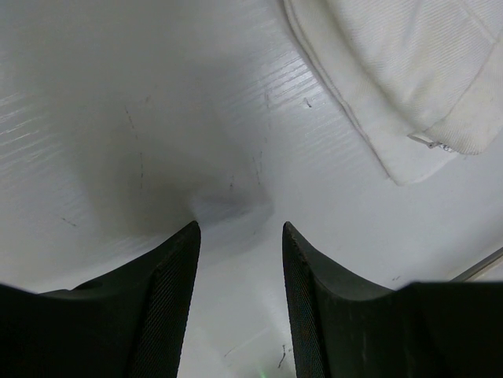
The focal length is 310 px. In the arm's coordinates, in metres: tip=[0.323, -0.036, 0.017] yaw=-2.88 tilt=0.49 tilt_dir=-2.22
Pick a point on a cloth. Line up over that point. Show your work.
Cloth: at (411, 67)
Going straight down, the gripper lands at: (233, 216)
Gap right in the image ~ 0.068 m
Gap up in the image ~ 0.071 m
Image right, in the arm's axes = (cos(yaw), sin(yaw)) = (cos(-2.88), sin(-2.88)) = (-0.966, -0.259)
Image up, in the arm's axes = (-sin(yaw), cos(yaw)) = (0.259, -0.966)
Move = gap right * image right + gap up * image up = 0.068 * (-0.966, -0.259) + 0.071 * (0.259, -0.966) = (-0.047, -0.086) m
New position = tip + move = (0.323, -0.036) + (-0.047, -0.086) = (0.276, -0.122) m
Length of the move = sqrt((-0.047)**2 + (-0.086)**2) = 0.098 m
Lined up already (within 0.02 m)? 0.098 >= 0.02, so no
